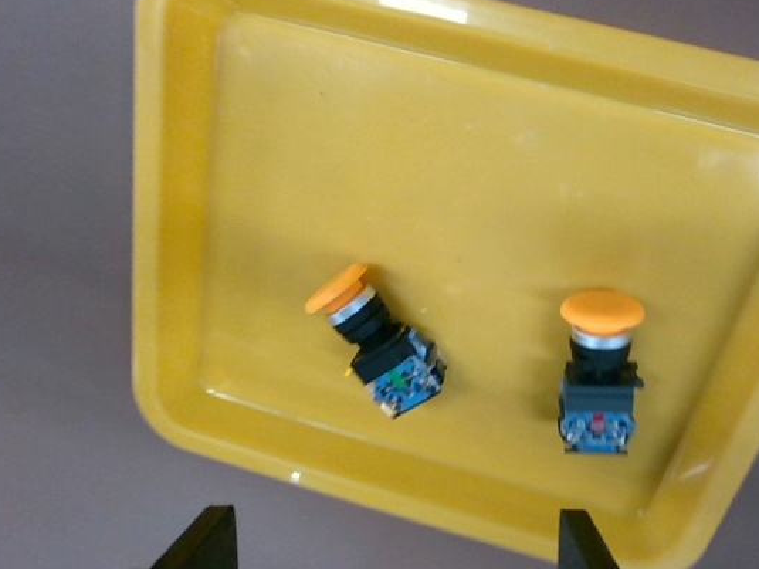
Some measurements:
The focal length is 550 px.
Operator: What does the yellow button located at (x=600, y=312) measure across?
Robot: A gripper closing on the yellow button located at (x=600, y=312) needs an opening of about 4 cm.
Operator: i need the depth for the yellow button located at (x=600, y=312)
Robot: The camera is separated from the yellow button located at (x=600, y=312) by 26 cm.
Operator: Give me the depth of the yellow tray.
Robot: The camera depth at the yellow tray is 26 cm.
